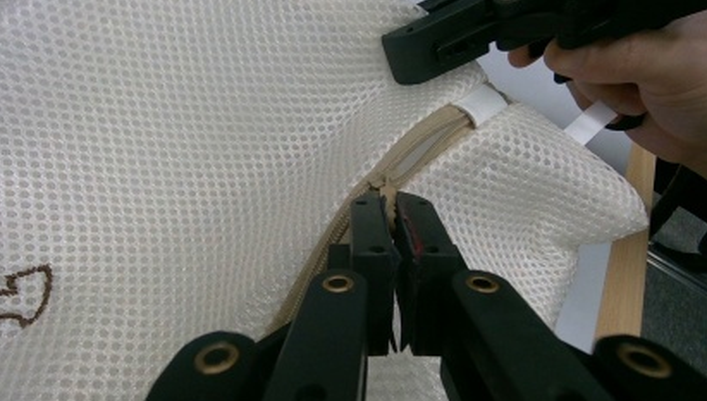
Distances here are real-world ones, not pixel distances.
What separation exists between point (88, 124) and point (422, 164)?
132 millimetres

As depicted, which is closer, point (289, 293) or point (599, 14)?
point (289, 293)

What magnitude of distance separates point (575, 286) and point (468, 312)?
177 millimetres

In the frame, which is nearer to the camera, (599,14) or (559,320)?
(599,14)

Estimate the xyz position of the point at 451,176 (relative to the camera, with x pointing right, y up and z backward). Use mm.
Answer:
(33, 8, -128)

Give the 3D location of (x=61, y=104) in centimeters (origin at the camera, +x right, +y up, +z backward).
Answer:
(-11.4, 3.8, -14.4)

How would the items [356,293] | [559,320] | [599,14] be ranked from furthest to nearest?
[559,320] → [599,14] → [356,293]

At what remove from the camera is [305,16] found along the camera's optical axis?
6.11 inches

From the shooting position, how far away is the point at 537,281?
0.142m

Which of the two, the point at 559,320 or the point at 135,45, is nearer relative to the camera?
the point at 135,45

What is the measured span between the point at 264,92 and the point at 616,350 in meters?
0.148

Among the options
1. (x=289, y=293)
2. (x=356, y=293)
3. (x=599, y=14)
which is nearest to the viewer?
(x=356, y=293)

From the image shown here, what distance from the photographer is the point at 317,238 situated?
4.51 inches

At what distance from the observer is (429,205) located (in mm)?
98

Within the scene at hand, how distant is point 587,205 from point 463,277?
105 mm

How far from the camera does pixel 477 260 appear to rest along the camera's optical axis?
13.8 cm

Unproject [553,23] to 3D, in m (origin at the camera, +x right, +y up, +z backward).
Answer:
(0.075, 0.066, -0.140)

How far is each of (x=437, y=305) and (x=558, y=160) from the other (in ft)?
0.323

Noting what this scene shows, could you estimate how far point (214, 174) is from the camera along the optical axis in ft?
0.523

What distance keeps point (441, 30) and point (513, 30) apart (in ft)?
0.091

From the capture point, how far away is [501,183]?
0.133 metres

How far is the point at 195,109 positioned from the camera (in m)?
0.159

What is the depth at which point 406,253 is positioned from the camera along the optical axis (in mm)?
82
